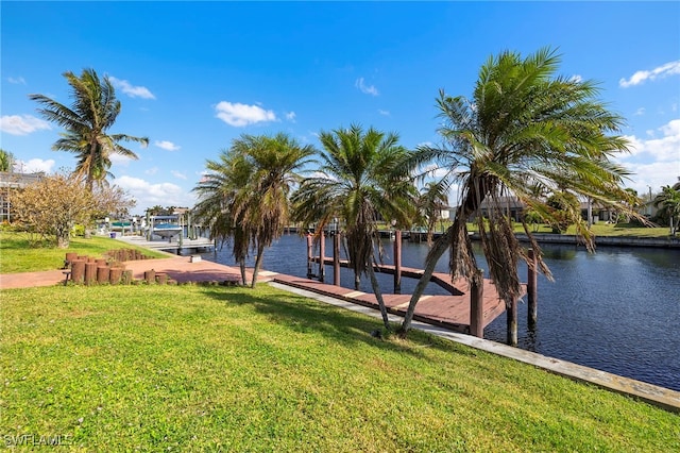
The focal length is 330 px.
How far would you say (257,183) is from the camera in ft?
40.3

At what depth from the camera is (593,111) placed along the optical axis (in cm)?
718

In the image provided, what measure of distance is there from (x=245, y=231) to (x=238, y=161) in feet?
8.81

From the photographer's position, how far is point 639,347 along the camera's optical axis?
36.8 feet

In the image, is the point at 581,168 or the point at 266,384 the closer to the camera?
the point at 266,384

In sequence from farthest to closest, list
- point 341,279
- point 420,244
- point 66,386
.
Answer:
point 420,244 > point 341,279 > point 66,386

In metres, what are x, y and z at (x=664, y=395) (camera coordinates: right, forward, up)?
(6.13, 6.30, -3.18)

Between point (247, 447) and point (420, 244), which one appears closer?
point (247, 447)

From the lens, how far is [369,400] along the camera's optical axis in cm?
505

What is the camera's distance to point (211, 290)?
12.8m

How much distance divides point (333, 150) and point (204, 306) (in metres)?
5.90

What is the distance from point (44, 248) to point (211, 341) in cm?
1999

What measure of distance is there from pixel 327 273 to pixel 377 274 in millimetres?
4262

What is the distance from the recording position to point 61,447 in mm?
3473

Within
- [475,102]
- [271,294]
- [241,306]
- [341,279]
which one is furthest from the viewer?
[341,279]

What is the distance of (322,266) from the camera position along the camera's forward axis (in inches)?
904

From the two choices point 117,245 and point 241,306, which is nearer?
point 241,306

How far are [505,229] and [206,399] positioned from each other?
6.75 metres

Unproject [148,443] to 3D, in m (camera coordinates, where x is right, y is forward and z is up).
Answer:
(-2.10, 3.65, -2.38)

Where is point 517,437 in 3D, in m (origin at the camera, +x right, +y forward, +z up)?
(2.41, 4.51, -2.85)

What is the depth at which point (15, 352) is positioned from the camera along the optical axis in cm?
547

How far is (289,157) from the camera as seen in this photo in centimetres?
1189

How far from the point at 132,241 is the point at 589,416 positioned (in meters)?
39.6
